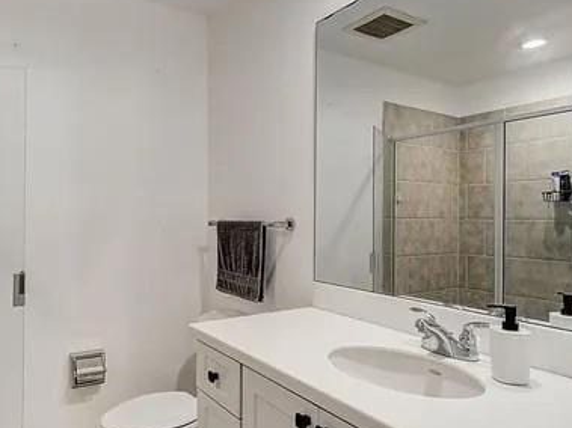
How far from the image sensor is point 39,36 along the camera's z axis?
196cm

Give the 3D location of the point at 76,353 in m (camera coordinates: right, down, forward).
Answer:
(-1.03, 0.68, 2.05)

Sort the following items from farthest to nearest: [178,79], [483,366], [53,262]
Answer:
[178,79], [53,262], [483,366]

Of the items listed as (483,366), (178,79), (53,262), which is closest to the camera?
(483,366)

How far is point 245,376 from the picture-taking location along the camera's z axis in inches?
49.4

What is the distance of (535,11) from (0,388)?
91.8 inches

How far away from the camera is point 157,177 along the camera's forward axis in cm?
234

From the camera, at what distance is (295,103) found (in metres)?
1.92

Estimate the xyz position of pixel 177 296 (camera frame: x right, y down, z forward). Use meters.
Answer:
(-0.61, 0.46, 2.41)

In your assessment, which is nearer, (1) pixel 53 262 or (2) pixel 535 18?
(2) pixel 535 18

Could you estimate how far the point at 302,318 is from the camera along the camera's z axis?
64.7 inches

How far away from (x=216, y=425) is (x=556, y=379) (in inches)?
36.6

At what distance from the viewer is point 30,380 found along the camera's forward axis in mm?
1930

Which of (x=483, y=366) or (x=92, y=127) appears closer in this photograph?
(x=483, y=366)

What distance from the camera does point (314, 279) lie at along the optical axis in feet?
6.04

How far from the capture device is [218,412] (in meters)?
1.38

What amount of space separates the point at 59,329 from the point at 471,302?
1765 millimetres

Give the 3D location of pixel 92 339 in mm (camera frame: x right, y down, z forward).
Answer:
(-967, 628, 2105)

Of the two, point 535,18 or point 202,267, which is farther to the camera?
point 202,267

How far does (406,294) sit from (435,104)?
0.62m

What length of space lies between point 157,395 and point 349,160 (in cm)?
134

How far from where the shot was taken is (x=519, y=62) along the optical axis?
1276 mm

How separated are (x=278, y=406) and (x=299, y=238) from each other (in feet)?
2.86
